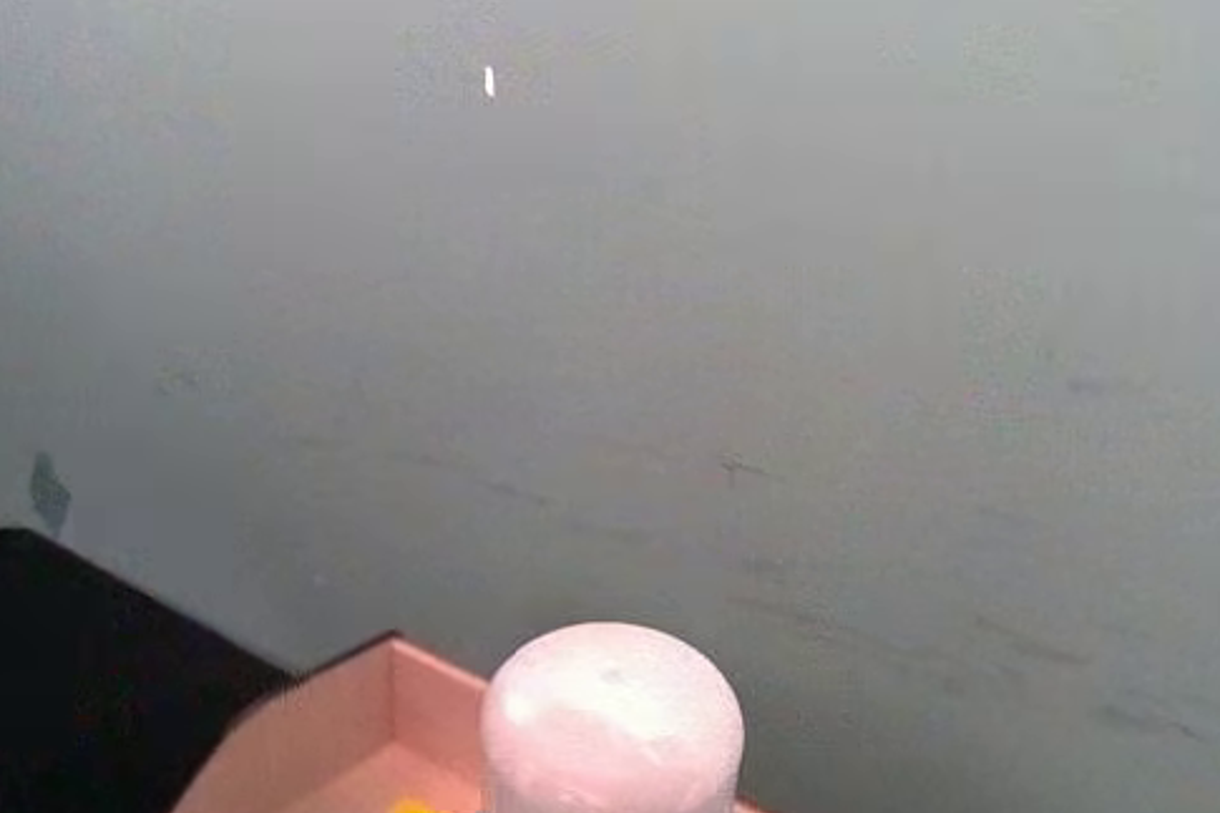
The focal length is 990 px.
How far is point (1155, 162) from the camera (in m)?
0.28
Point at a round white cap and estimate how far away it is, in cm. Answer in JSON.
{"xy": [615, 731], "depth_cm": 11.6}
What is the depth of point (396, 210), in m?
0.47
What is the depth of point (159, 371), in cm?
64.6
